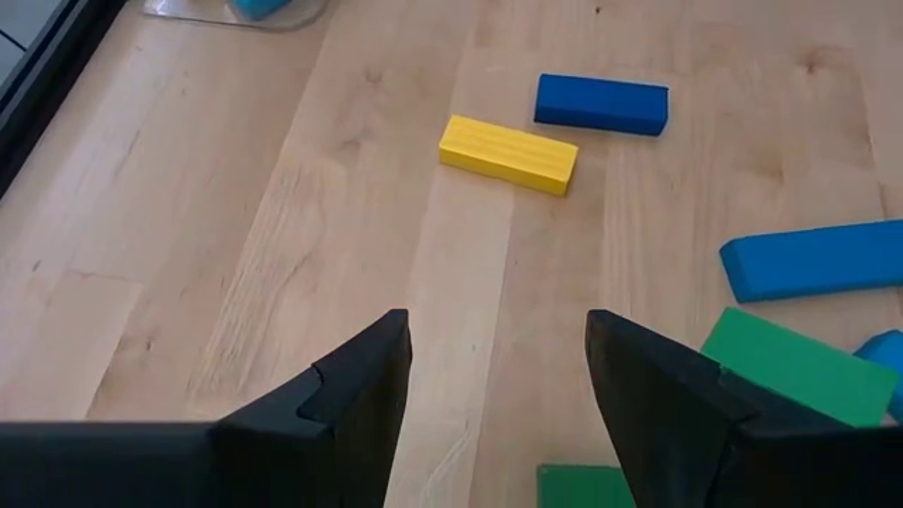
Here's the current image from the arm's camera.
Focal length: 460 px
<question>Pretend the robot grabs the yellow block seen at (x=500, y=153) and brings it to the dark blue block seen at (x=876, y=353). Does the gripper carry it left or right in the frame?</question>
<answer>Right</answer>
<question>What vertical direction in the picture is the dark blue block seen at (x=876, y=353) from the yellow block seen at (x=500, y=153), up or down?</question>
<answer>Down</answer>
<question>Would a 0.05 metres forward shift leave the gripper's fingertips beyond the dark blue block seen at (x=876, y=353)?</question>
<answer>No</answer>
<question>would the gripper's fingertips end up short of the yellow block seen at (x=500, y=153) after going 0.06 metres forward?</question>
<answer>Yes</answer>
